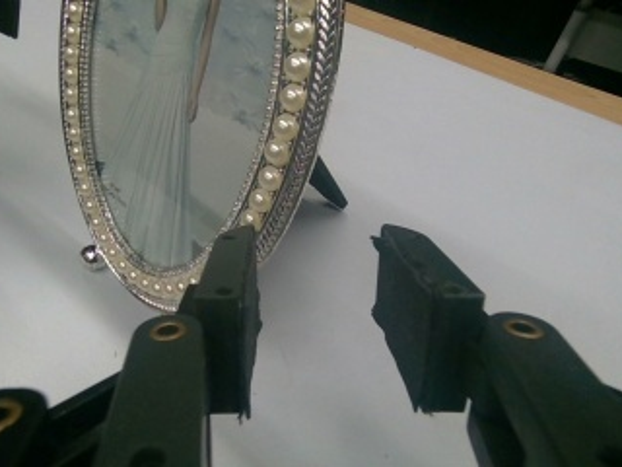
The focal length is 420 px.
Compute the depth of the surface at (x=138, y=215) in camera coordinates. Measure in millimetres. Answer: 159
300 mm: is the surface at (x=284, y=318) farther than that from the camera? (yes/no) Answer: No
For this image, is the camera closer to the surface at (x=12, y=154) or not, when compared with the surface at (x=584, y=127)? (yes/no) Answer: Yes
Not the pixel distance, the real one: how far is the surface at (x=284, y=318) from the surface at (x=138, y=215), in millimetres? Answer: 78
what is distance between the surface at (x=187, y=446) and the surface at (x=12, y=154)
Measure in millimetres. Answer: 264
